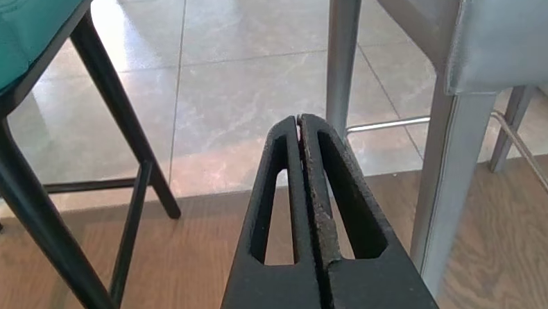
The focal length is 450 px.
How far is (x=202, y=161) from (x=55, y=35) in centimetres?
69.6

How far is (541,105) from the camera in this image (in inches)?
47.82

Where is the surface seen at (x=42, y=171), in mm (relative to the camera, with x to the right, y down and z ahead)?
(-599, 44, 1143)

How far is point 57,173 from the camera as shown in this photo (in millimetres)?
1133

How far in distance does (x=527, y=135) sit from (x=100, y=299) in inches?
41.49

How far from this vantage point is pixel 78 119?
1300mm

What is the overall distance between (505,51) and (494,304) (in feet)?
2.042

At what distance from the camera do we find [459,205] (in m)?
0.451

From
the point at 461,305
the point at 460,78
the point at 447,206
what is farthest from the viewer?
the point at 461,305

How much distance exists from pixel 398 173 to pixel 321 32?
75.4 centimetres

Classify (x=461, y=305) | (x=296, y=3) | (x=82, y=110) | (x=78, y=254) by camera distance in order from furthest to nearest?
(x=296, y=3) > (x=82, y=110) > (x=461, y=305) > (x=78, y=254)

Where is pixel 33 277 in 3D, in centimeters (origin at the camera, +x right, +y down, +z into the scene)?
(-49.1, 25.1, 90.3)

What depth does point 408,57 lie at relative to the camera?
1.455m

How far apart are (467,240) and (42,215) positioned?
31.09 inches

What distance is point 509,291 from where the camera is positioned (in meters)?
0.831

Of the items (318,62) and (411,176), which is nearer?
(411,176)

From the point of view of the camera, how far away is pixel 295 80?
1.398 metres

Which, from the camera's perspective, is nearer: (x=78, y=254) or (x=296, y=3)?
(x=78, y=254)

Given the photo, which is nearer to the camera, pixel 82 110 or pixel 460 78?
pixel 460 78

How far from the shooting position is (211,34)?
1673mm

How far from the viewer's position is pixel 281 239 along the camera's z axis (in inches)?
38.00

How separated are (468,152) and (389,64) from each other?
1.079 metres

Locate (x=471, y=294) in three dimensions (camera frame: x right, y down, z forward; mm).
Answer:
(364, 257, 831)
